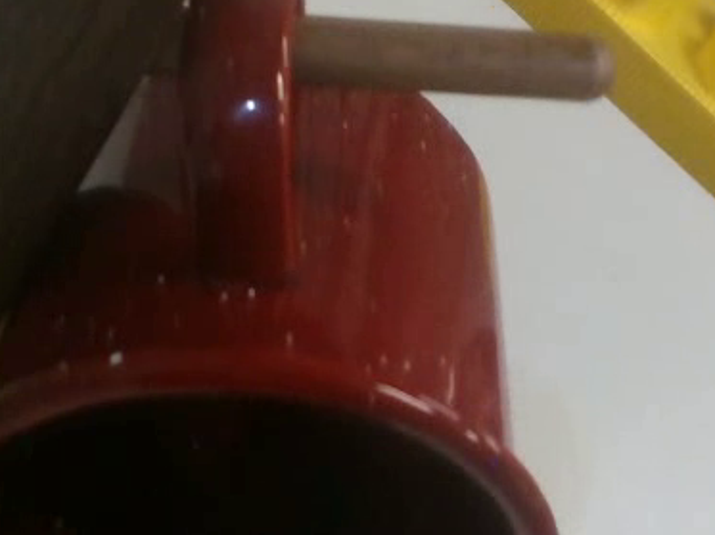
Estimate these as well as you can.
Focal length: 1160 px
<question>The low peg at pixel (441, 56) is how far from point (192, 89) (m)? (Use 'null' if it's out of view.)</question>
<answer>about 0.034 m</answer>
